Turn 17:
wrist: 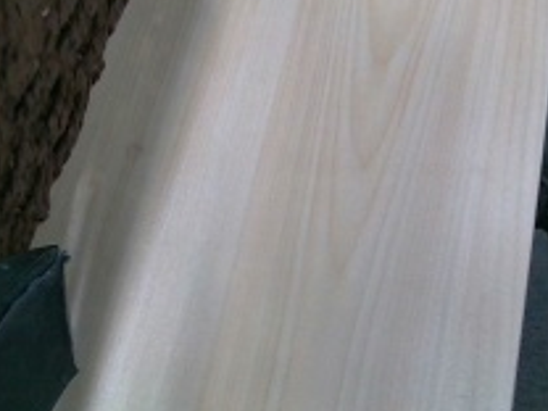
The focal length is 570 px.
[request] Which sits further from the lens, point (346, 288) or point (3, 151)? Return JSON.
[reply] {"value": "point (346, 288)"}
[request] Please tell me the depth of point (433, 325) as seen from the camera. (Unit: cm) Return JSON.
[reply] {"value_cm": 20}
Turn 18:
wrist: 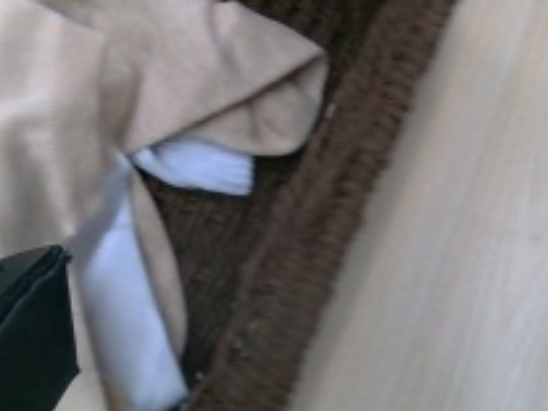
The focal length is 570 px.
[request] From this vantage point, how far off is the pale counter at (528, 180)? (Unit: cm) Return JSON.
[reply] {"value_cm": 27}
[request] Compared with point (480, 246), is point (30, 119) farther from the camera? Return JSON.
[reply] {"value": false}
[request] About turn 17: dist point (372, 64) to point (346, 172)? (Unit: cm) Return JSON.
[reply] {"value_cm": 5}
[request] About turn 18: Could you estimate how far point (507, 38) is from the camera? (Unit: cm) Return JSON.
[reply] {"value_cm": 28}
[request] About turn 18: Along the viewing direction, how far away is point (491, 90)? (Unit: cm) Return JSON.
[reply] {"value_cm": 27}
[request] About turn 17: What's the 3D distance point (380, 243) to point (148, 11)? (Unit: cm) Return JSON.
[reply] {"value_cm": 12}
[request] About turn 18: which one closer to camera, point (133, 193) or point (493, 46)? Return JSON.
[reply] {"value": "point (133, 193)"}
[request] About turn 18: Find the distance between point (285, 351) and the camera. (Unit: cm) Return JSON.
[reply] {"value_cm": 13}
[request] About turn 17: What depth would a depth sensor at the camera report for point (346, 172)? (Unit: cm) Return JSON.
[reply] {"value_cm": 21}
